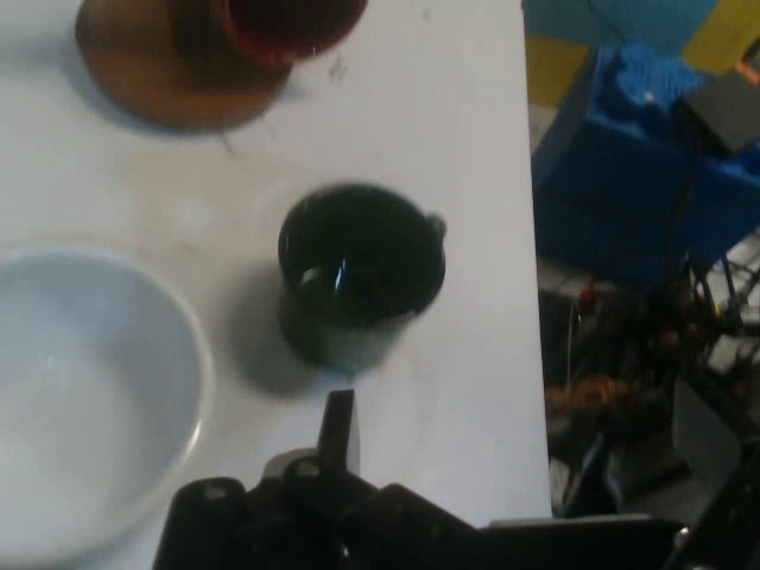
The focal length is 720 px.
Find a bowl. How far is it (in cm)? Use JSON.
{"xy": [84, 392], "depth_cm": 36.7}
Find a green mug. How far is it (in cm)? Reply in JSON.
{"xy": [356, 274], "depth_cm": 42.1}
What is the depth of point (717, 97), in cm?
86.9
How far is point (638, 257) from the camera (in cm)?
105.5
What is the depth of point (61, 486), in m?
0.345
